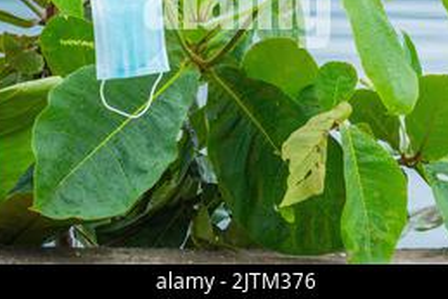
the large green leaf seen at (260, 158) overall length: 0.9ft
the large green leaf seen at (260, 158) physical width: 0.5ft
